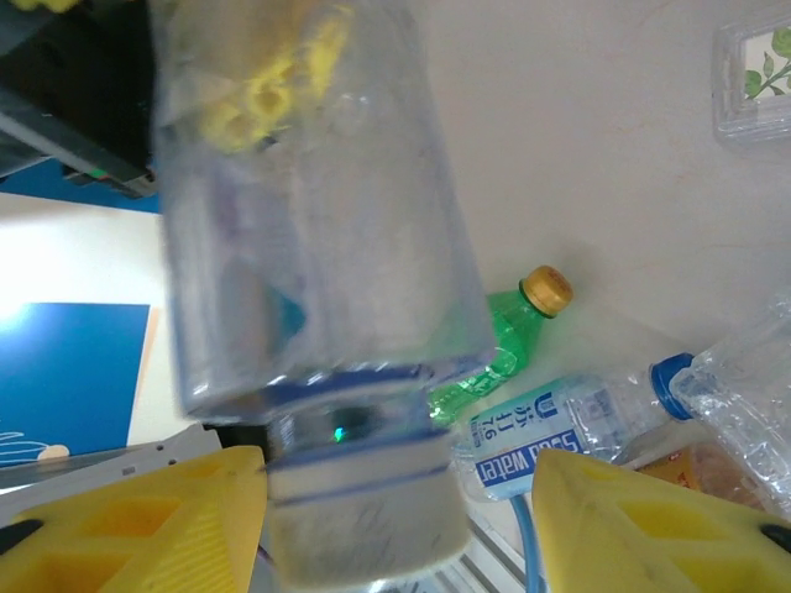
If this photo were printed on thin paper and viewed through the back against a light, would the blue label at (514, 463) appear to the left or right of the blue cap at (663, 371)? right
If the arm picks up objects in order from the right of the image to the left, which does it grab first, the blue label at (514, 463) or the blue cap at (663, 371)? the blue cap
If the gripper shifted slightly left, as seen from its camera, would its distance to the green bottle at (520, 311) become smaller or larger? larger
